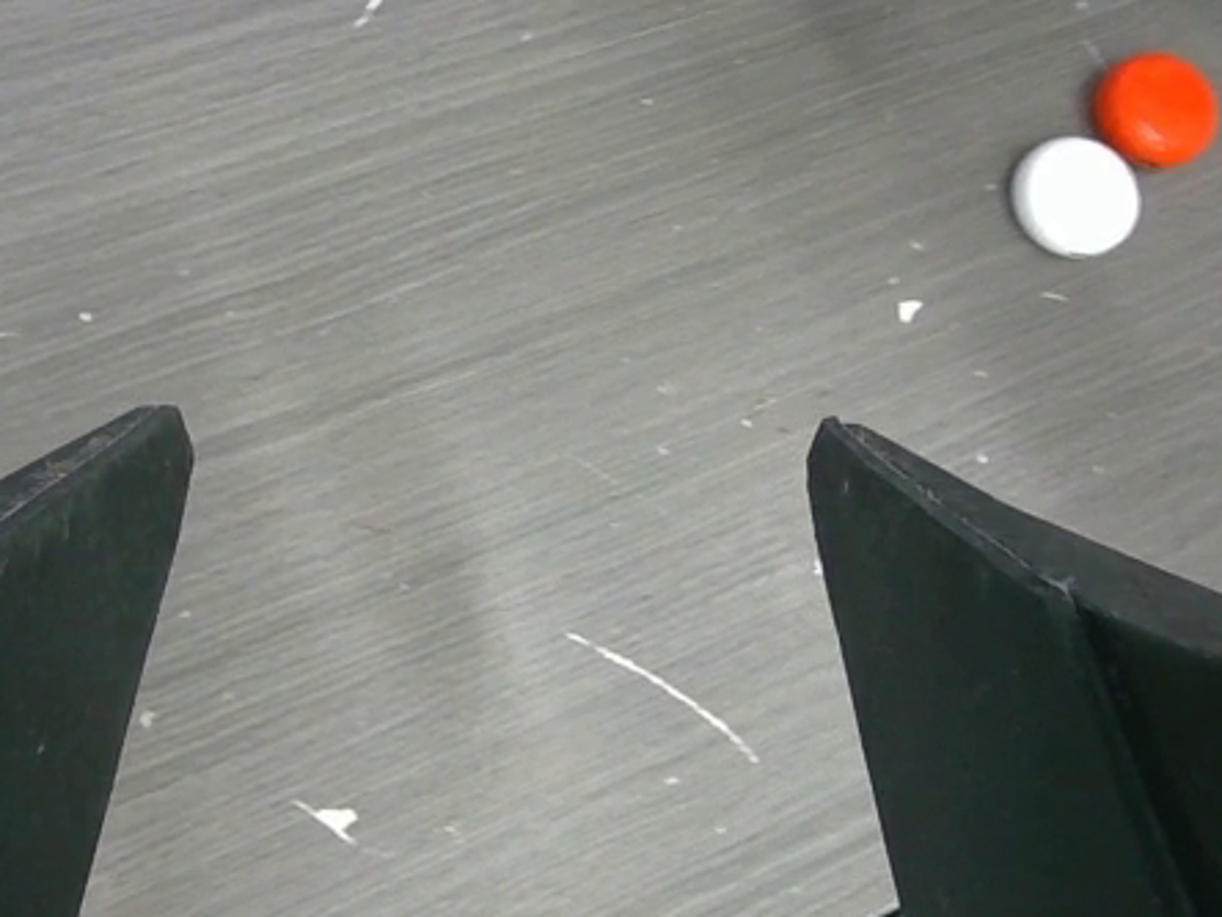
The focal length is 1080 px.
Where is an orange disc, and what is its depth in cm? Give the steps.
Location: (1154, 97)
Endpoints: (1096, 110), (1217, 110)
Span in the image = 1217 − 1096 = 121 px
Physical span ≈ 4.9 cm
Depth = focal length × physical span / span in the image = 1080 × 4.9 / 121 = 43.7 cm
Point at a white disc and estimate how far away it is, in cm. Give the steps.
Location: (1074, 188)
Endpoints: (1031, 152), (1122, 243)
Span in the image = √((1122 − 1031)² + (243 − 152)²) = 129 px
Physical span ≈ 5.1 cm
Depth = focal length × physical span / span in the image = 1080 × 5.1 / 129 = 42.7 cm
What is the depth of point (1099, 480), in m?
0.416
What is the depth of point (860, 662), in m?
0.128
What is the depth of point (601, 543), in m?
0.381
